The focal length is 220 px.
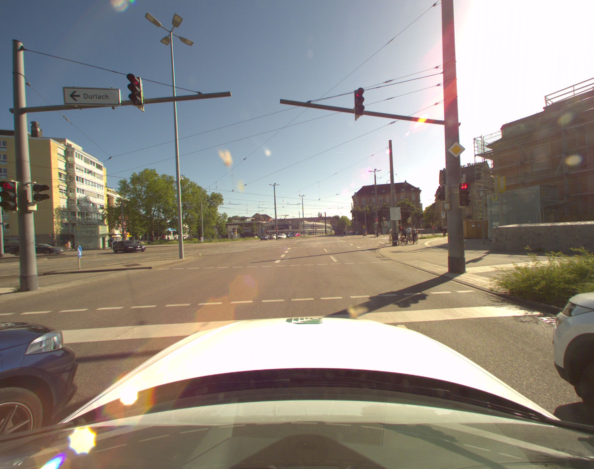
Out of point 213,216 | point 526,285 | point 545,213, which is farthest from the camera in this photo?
point 213,216

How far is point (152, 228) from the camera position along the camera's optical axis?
62361 mm

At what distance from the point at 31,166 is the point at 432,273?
1331cm

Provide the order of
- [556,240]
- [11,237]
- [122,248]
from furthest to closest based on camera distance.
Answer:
1. [11,237]
2. [122,248]
3. [556,240]

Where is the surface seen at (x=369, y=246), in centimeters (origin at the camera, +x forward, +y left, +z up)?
(2270, -694, -130)

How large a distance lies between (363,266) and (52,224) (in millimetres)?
65125

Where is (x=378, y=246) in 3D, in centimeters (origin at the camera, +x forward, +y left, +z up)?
(2170, -756, -129)

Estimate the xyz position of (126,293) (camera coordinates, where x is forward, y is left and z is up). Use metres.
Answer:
(6.11, 4.80, -1.63)

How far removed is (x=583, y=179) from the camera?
20.7m

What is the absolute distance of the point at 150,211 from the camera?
55630mm

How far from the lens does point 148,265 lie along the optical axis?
11.2m

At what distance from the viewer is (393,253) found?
15.0 m

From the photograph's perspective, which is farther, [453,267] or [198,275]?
[198,275]

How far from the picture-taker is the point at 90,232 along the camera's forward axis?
38606mm

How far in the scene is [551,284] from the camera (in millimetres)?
4476

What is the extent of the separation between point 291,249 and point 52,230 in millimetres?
56514

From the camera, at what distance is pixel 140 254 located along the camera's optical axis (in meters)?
22.9

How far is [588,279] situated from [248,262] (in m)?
11.8

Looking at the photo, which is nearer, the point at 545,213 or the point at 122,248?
the point at 545,213

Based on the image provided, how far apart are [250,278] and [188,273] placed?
125 inches

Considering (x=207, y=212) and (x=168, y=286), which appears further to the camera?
(x=207, y=212)

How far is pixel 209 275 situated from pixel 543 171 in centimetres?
3270

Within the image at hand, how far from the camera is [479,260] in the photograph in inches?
395
